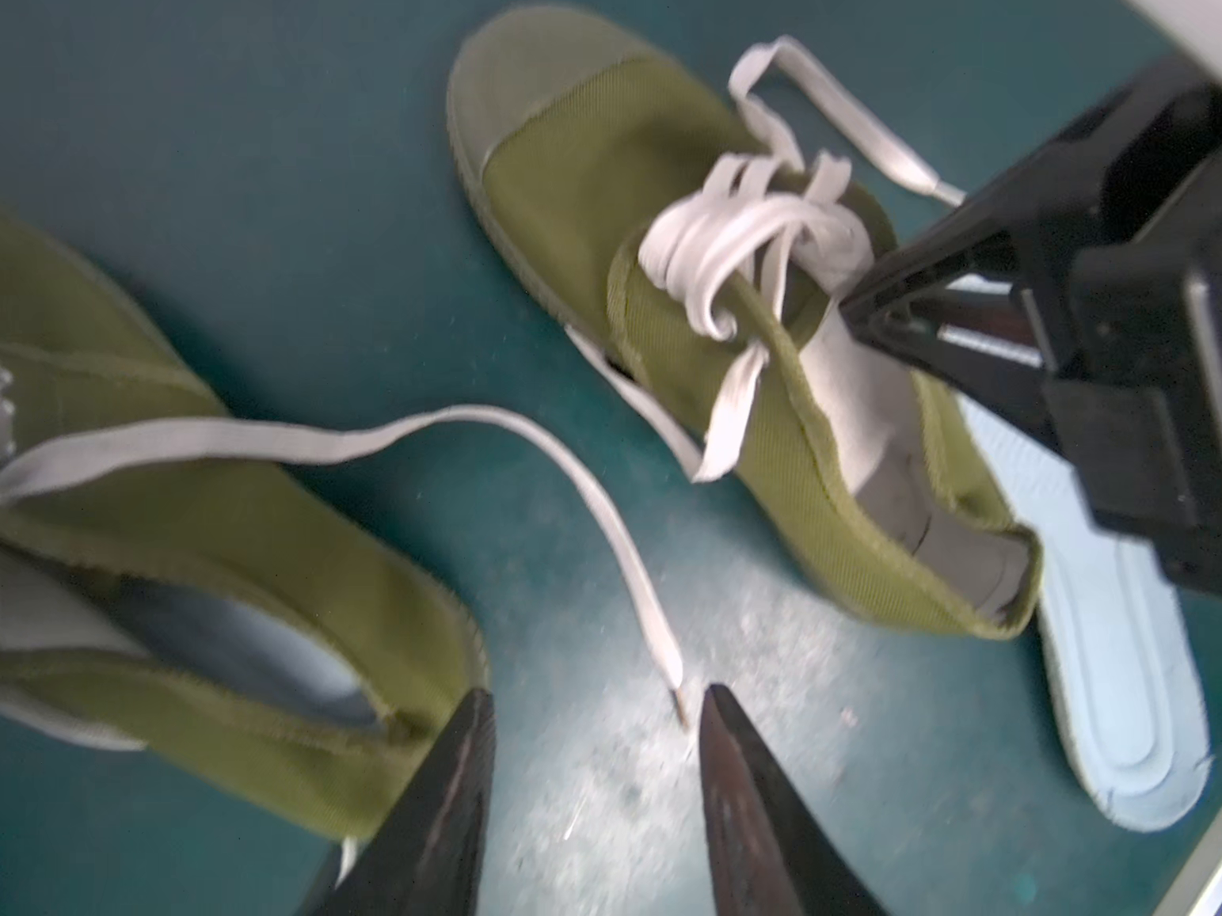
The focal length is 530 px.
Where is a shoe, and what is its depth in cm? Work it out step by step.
Position in the image: (630, 191)
Opposite edges: (533, 5), (1038, 574)
Span in the image = sqrt((1038 - 533)^2 + (574 - 5)^2) = 761 px
Real span ≈ 24.0 cm
Distance from the camera = focal length * real span / span in the image = 530 * 24.0 / 761 = 16.7 cm
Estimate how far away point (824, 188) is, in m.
0.150
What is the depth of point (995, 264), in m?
0.129
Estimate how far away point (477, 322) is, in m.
0.207
